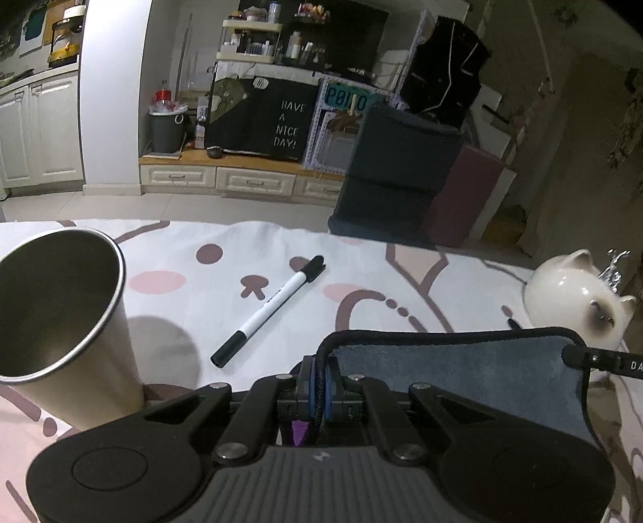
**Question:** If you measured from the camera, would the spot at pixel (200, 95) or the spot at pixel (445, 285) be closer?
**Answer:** spot at pixel (445, 285)

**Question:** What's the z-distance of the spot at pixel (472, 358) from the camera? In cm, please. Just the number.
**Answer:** 21

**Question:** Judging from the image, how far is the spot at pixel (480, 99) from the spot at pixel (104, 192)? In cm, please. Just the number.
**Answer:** 247

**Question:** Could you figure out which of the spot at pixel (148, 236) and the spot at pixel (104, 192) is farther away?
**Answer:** spot at pixel (104, 192)

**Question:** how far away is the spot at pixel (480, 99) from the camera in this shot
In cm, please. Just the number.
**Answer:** 140

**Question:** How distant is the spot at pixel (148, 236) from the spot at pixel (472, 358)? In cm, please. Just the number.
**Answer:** 31

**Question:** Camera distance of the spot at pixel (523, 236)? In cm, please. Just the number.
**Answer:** 235

